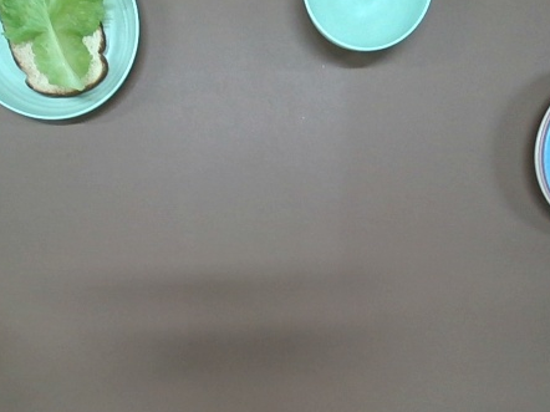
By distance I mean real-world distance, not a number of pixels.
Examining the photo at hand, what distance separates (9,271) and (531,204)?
63.5 cm

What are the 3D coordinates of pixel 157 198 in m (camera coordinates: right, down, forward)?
(-0.139, -0.008, 0.564)

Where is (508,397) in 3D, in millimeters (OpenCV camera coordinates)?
(297, 244, 606)

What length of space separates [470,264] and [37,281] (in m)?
0.526

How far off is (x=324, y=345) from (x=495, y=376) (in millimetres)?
223

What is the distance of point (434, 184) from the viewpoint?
583 millimetres

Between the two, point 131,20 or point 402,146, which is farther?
point 402,146

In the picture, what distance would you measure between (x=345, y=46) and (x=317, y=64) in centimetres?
5.7

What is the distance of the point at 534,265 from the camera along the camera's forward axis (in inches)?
23.51

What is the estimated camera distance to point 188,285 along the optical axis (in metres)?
0.573

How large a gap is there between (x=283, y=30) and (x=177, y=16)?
0.120 meters

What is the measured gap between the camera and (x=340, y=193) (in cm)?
57.7

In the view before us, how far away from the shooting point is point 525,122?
0.585 metres

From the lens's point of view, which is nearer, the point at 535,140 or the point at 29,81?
the point at 29,81

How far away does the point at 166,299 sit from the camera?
57.3 cm

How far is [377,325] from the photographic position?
1.935ft

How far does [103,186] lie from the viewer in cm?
56.1

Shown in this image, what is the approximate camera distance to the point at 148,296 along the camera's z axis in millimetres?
571

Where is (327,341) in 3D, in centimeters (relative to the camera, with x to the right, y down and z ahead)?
(6.5, 16.8, 58.7)

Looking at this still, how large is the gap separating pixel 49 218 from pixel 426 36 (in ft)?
1.591
